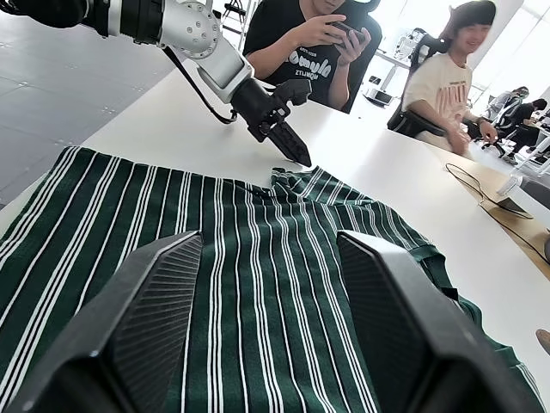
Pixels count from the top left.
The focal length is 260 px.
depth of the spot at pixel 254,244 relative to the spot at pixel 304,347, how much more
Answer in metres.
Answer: about 0.059 m
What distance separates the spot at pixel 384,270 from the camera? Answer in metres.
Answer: about 0.066 m
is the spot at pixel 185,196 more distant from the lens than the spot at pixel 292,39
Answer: no
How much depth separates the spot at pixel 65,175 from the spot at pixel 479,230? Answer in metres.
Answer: about 0.215 m
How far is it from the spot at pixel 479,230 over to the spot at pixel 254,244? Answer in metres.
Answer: about 0.435 m
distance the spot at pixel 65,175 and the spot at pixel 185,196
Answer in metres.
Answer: about 0.109 m
